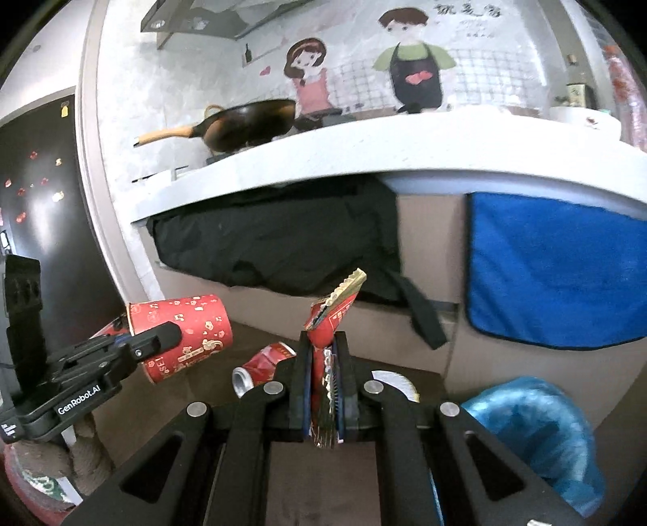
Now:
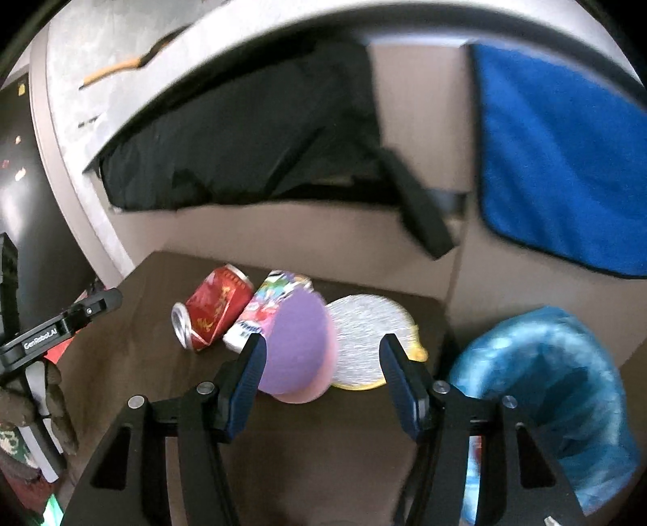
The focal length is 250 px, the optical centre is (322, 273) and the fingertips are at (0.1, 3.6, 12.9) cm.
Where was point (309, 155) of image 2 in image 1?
[348, 270]
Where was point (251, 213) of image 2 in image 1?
[298, 301]
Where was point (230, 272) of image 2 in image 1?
[283, 348]
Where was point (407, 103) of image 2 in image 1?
[420, 242]
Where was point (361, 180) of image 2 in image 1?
[383, 292]
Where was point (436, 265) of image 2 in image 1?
[435, 352]
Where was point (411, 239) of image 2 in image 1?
[417, 334]
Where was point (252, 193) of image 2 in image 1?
[303, 289]
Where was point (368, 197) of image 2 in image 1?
[388, 302]
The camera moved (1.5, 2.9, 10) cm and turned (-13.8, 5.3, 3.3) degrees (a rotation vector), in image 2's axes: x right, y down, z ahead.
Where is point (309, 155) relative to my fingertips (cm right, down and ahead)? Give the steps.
Match in image 1: (348, 270)
Lens distortion: too large to triangulate
Depth ≈ 20.9 cm
Right of the camera ≈ -1.2 cm
Down from the camera ≈ -10.8 cm
Offset = (right, down, depth) - fingertips = (-1.2, -10.8, 20.9) - (0.1, 3.6, 12.9) = (-1.3, -14.4, 8.0) cm
Between the fingers? no
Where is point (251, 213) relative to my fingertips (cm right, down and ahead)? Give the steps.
Match in image 1: (298, 301)
Lens distortion: too large to triangulate
Depth ≈ 30.1 cm
Right of the camera ≈ -8.9 cm
Down from the camera ≈ -7.6 cm
Offset = (right, down, depth) - fingertips = (-8.9, -7.6, 30.1) - (0.1, 3.6, 12.9) = (-9.0, -11.2, 17.2) cm
Between the fingers? no
